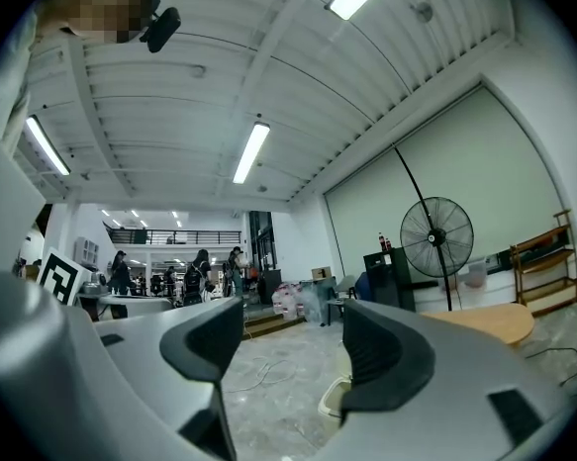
Could you tell me how far apart the surface at (294, 273) and the surface at (166, 177) really are (m)?
3.65
how far between the surface at (267, 125) and the surface at (186, 255)
Answer in m.
6.06
Please determine how far apart the surface at (246, 218) and the surface at (349, 139) are. Answer in m.
4.49
Estimate the camera's range to the surface at (349, 139). Answer in m.
2.23
Let me know the depth of the surface at (267, 125). Answer in m.
1.48
Distance from camera to the surface at (186, 255) minus distance to the surface at (294, 273): what is it (m)?
1.51
